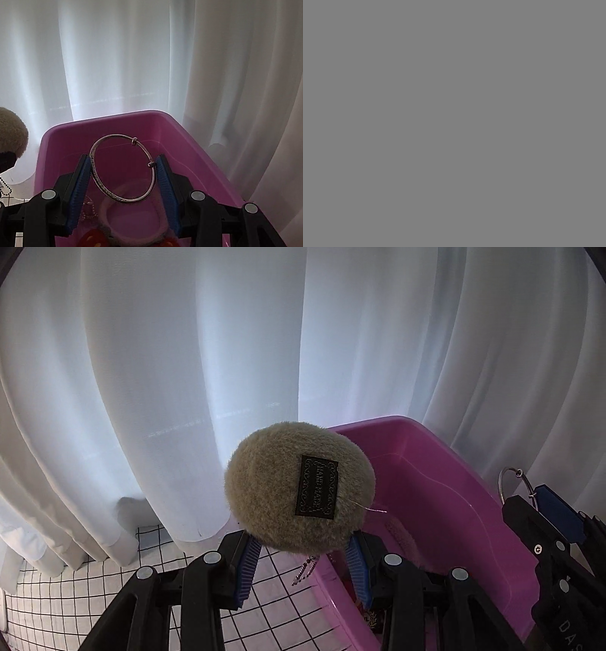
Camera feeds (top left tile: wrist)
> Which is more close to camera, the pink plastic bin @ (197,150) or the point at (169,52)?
pink plastic bin @ (197,150)
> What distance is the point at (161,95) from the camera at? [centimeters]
41.7
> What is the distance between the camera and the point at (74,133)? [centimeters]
35.5
